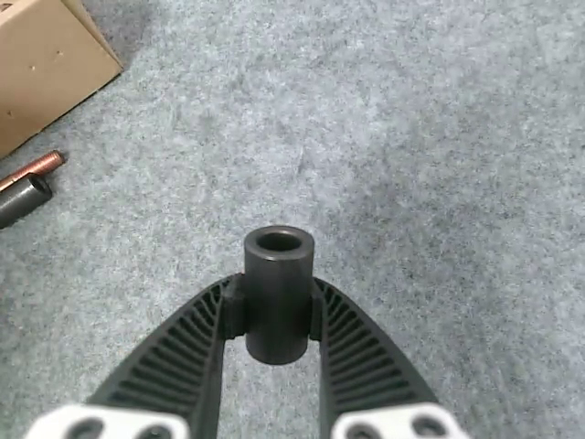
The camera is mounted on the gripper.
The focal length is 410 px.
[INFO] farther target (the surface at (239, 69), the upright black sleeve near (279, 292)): the surface at (239, 69)
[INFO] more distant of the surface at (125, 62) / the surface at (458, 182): the surface at (125, 62)
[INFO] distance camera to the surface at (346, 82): 24 centimetres
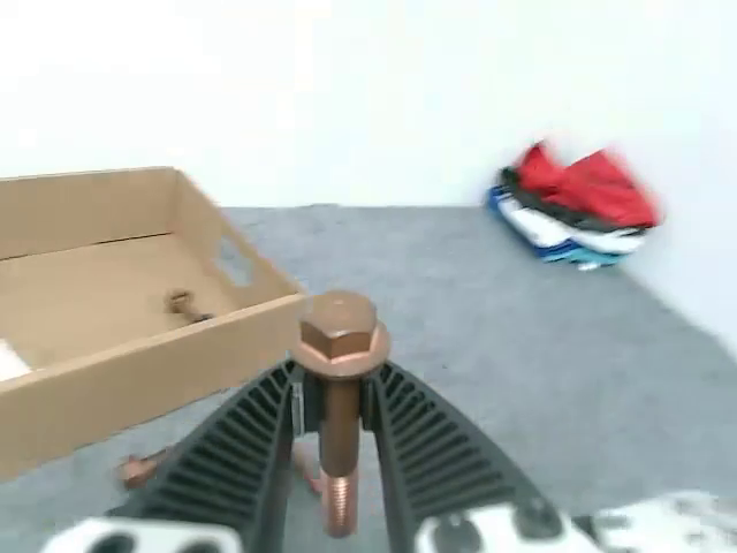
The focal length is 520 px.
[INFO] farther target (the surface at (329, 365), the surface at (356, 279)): the surface at (356, 279)
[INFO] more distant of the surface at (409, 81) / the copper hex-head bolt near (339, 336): the surface at (409, 81)
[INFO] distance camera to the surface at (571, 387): 48 centimetres
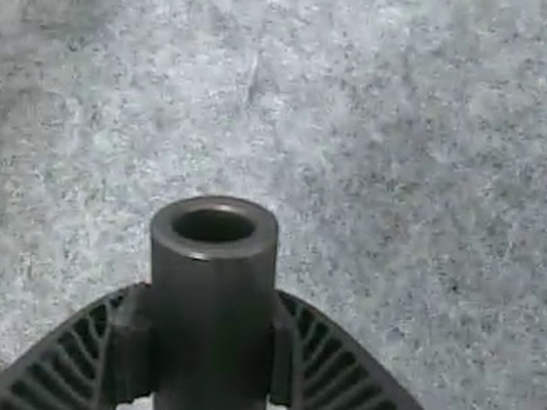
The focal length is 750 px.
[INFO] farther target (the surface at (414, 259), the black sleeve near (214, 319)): the surface at (414, 259)
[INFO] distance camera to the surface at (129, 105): 24 centimetres
